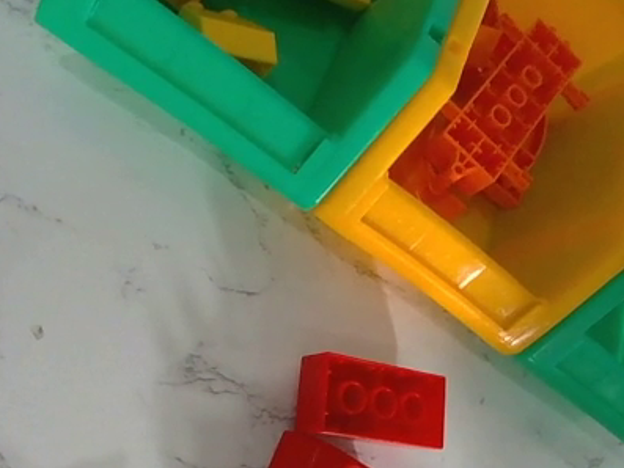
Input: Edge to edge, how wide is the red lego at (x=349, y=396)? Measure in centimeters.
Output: 3.1 cm
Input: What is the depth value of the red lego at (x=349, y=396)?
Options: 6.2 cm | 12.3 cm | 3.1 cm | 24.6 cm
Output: 24.6 cm
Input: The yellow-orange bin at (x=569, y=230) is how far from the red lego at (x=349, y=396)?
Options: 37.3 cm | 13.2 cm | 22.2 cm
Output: 13.2 cm
